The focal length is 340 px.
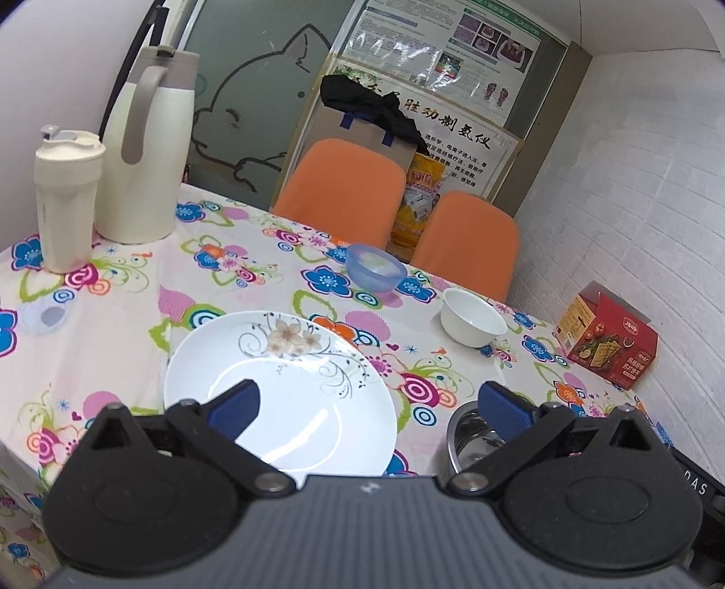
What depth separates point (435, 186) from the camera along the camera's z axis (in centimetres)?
140.9

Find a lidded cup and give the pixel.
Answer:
(68,200)

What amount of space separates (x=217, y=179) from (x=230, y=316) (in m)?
1.503

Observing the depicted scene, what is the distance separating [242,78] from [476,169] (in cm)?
117.4

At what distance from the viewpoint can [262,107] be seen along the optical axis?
1310 millimetres

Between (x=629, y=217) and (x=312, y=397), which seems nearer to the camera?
(x=312, y=397)

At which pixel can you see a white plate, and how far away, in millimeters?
(295, 385), 278 millimeters

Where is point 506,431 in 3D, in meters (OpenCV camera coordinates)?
(0.048, 0.048, 0.110)

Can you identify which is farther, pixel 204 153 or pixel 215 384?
pixel 204 153

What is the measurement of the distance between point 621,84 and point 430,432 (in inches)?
57.53

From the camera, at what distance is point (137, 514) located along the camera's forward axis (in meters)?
0.040

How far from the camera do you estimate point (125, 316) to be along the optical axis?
0.876ft

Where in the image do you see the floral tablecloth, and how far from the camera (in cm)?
(104, 345), 22.8 cm

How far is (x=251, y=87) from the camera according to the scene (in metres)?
1.253

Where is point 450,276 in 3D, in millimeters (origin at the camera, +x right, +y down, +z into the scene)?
(257, -84, 1110)

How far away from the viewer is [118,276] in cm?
30.3

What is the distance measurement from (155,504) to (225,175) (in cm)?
170.9

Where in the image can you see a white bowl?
(474, 317)

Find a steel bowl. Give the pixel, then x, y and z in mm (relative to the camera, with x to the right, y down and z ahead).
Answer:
(467, 437), at (90, 131, 298)

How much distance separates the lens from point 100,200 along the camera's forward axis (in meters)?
0.311

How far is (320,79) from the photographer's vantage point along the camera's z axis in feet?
3.995

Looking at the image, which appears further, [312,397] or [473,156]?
[473,156]

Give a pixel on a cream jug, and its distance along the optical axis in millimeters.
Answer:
[145, 150], 298 millimeters
